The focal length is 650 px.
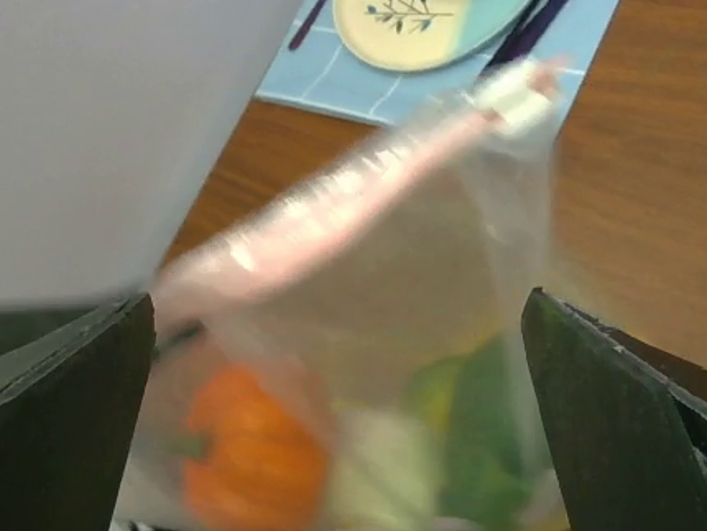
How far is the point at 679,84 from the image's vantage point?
435 mm

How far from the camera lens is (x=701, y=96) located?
0.42 metres

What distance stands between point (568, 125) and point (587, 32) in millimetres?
77

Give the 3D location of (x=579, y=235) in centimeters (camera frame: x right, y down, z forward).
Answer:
(15.3, -2.0, 44.0)

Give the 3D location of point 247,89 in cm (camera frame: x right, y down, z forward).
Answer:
(-11.2, -18.6, 67.3)

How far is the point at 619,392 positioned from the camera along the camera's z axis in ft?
0.33

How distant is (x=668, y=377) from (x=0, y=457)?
0.305 feet

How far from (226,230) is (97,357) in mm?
498

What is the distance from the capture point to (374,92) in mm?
558

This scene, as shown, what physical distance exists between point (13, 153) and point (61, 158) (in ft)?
0.14

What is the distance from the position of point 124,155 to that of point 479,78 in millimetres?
334

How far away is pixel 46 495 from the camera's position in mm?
99

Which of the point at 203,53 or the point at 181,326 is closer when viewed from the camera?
the point at 181,326

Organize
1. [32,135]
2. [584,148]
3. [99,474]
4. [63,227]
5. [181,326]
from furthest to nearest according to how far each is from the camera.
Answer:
[63,227] → [32,135] → [584,148] → [181,326] → [99,474]

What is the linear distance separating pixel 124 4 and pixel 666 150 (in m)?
0.45

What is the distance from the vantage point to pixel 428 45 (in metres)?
0.54

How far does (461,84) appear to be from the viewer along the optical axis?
0.52 meters

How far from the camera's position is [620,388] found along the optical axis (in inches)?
3.97

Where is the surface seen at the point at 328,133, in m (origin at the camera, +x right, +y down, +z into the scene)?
(-0.023, -0.119, 0.579)

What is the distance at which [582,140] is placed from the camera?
45.8 cm

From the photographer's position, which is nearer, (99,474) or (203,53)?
(99,474)

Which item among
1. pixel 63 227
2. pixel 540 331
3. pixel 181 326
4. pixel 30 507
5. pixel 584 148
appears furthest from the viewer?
pixel 63 227

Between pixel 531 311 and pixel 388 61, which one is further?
pixel 388 61
